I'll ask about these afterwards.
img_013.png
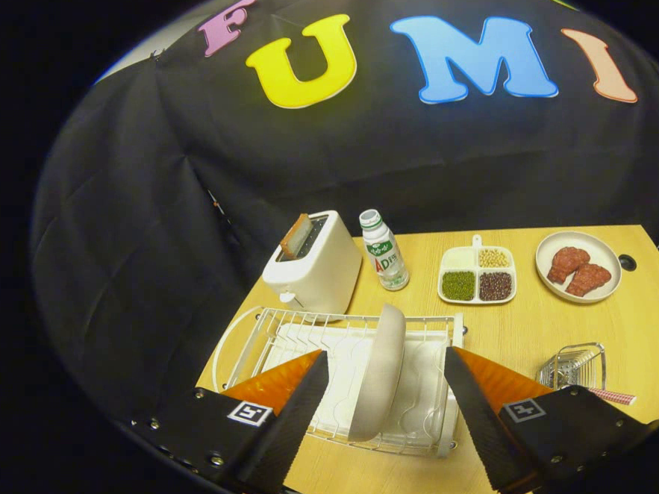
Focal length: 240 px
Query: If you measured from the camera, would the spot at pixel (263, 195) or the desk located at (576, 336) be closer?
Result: desk located at (576, 336)
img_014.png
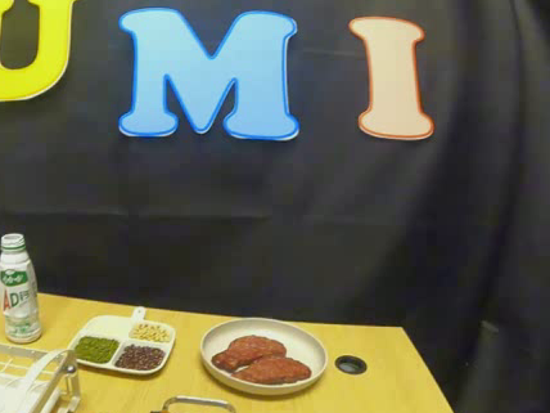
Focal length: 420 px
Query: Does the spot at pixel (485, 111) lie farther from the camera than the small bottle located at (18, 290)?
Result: yes
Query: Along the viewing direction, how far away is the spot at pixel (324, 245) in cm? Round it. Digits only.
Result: 89
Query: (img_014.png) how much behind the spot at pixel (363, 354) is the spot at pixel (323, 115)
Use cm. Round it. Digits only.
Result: 15
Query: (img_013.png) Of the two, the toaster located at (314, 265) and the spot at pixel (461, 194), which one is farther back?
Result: spot at pixel (461, 194)
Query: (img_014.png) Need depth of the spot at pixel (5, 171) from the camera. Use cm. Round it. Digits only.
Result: 77
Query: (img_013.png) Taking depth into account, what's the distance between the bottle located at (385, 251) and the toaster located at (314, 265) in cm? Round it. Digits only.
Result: 13
